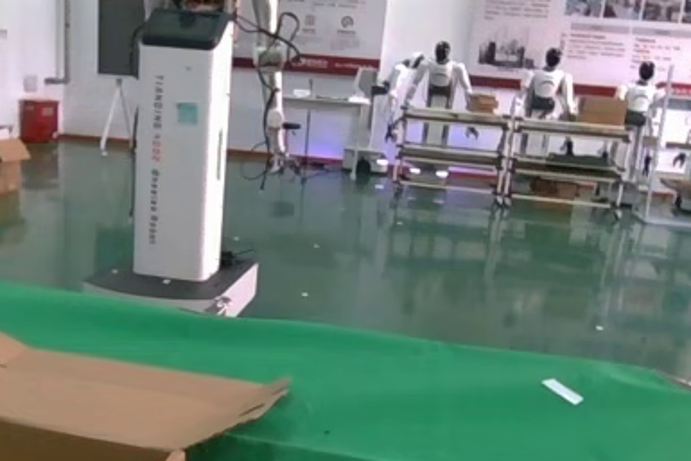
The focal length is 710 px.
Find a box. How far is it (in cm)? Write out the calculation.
Pixel: (594, 110)
Endpoints: (580, 108), (625, 113)
Span in pixels = √((625 - 580)² + (113 - 108)²) = 45 px
Physical span ≈ 35.4 cm
Distance from the camera = focal length × physical span / span in pixels = 710 × 35.4 / 45 = 558.5 cm
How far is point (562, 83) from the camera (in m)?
6.090
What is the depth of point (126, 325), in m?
0.772
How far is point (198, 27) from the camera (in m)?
2.441
